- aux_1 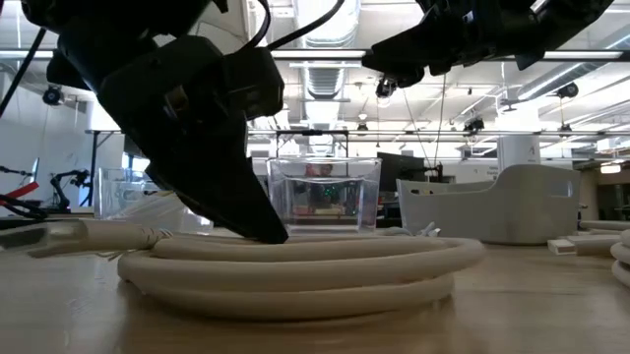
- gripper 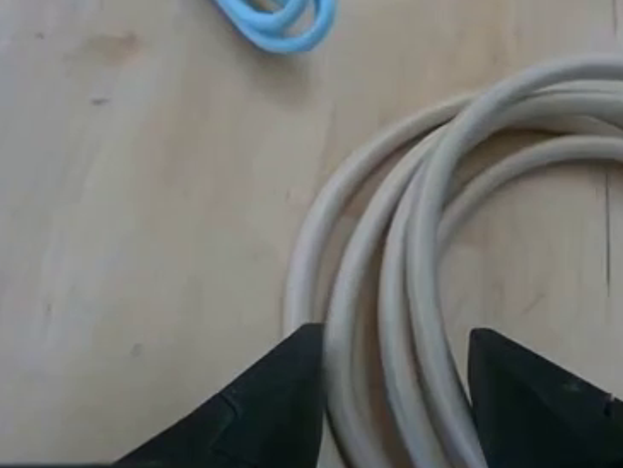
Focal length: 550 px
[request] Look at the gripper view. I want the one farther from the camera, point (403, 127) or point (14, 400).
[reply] point (403, 127)
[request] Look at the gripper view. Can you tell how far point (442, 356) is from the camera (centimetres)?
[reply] 10.9 centimetres
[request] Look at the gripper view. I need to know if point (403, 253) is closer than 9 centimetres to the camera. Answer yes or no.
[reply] no
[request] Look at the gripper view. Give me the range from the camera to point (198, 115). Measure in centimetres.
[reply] 13.4 centimetres
